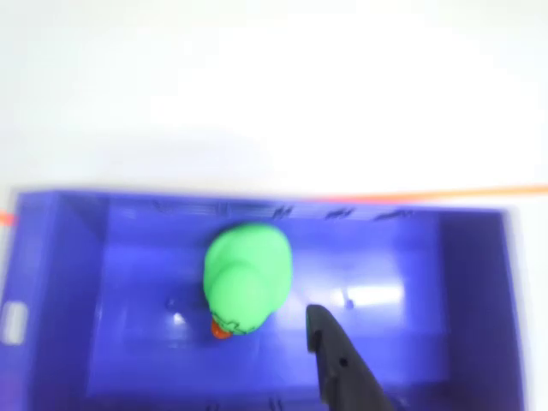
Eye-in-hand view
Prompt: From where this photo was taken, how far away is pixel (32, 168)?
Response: 21.8 centimetres

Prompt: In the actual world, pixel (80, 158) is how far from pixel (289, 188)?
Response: 16.0 centimetres

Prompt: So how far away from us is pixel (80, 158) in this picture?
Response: 22.4 centimetres

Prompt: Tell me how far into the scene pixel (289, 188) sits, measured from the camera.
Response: 23.1 centimetres

